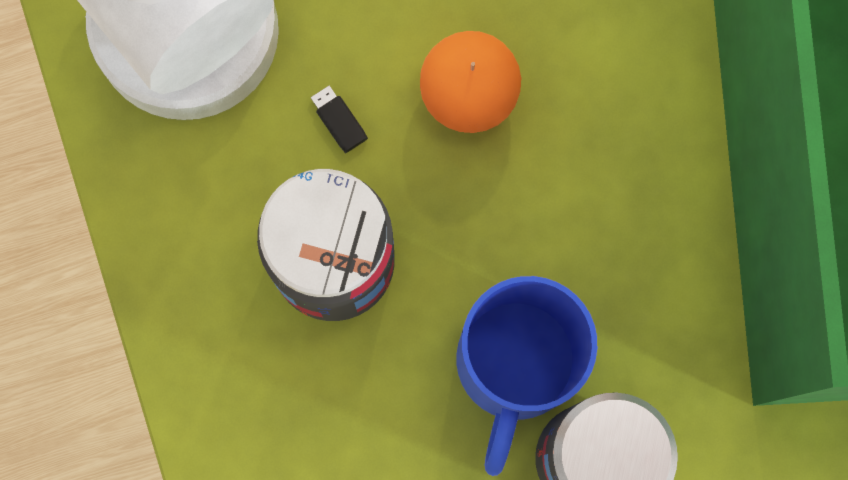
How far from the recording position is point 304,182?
2.582 feet

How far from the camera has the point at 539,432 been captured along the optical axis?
0.874m

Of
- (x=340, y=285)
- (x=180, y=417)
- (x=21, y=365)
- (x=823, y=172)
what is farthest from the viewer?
(x=21, y=365)

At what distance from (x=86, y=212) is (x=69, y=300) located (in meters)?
0.657

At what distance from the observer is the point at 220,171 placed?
0.900 meters

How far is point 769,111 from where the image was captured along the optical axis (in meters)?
0.801

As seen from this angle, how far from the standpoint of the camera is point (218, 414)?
0.874 metres

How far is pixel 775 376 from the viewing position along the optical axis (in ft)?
2.690

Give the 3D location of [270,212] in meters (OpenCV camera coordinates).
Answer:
(-0.085, -0.015, 0.784)

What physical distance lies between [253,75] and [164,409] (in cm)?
21.3

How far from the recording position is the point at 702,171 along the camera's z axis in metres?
0.902

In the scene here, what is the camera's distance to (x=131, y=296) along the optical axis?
88.6 cm

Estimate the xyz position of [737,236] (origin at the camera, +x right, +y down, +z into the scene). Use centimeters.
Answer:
(19.7, -0.2, 89.3)

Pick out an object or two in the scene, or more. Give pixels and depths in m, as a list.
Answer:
- plug (339,119): 0.899 m

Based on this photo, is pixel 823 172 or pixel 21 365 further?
pixel 21 365

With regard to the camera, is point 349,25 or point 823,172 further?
point 349,25

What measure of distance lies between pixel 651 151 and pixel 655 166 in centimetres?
1.0

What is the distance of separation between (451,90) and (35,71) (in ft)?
2.776
